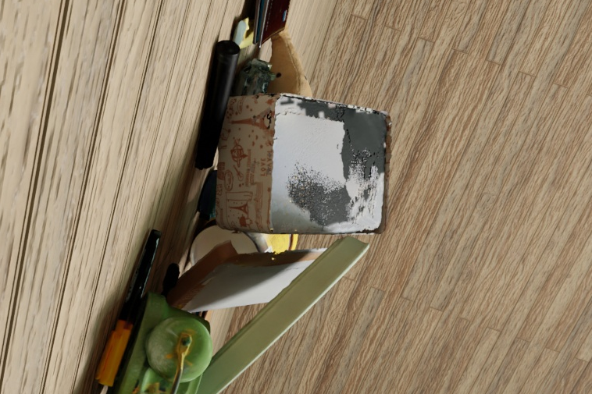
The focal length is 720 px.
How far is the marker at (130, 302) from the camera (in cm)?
55.0
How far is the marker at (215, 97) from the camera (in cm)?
61.4
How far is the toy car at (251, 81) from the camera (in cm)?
76.0
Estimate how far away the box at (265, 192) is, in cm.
72.4
